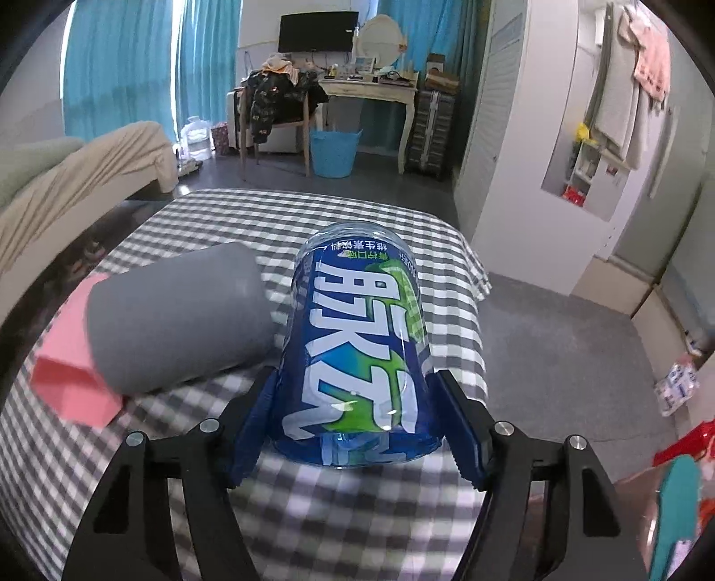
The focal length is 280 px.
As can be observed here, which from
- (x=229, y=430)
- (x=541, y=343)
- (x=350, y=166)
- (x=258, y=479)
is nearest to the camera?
(x=229, y=430)

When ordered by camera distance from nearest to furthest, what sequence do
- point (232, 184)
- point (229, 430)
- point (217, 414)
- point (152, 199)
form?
point (229, 430), point (217, 414), point (152, 199), point (232, 184)

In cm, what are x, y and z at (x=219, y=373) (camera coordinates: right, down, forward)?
(-8.4, 4.5, 14.8)

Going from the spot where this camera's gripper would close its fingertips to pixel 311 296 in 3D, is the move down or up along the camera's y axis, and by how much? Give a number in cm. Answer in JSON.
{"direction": "up", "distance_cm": 3.8}

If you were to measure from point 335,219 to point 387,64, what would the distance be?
7.393 ft

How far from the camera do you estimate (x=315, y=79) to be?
1.254 meters

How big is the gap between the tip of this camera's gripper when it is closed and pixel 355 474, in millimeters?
51

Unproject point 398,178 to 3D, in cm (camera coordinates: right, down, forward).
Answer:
(29.5, -88.3, 184.8)

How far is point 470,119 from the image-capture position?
63.34 inches

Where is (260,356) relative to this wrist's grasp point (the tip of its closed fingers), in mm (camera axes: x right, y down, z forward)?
(-55, -6, 14)

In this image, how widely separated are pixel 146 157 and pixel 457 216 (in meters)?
1.766

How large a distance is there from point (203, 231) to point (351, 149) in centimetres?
165.8

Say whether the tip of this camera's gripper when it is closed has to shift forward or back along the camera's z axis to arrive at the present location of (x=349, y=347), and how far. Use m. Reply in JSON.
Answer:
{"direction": "back", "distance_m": 0.042}

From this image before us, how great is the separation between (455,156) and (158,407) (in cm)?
225.1

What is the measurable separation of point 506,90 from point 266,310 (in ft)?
3.711

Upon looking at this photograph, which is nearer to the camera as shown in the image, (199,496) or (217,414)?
(199,496)

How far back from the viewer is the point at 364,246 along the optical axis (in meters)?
0.121

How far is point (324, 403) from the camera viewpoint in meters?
0.073

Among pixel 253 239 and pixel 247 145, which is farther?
pixel 247 145

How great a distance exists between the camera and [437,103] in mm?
1515

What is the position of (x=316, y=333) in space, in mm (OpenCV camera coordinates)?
(-14, 11, 92)

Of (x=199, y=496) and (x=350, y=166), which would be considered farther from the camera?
(x=350, y=166)

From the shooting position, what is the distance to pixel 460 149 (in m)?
1.785

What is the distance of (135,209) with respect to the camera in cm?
120.9

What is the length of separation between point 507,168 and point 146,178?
166.4 centimetres

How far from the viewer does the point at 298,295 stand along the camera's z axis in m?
0.112

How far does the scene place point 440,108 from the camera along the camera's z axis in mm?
1533
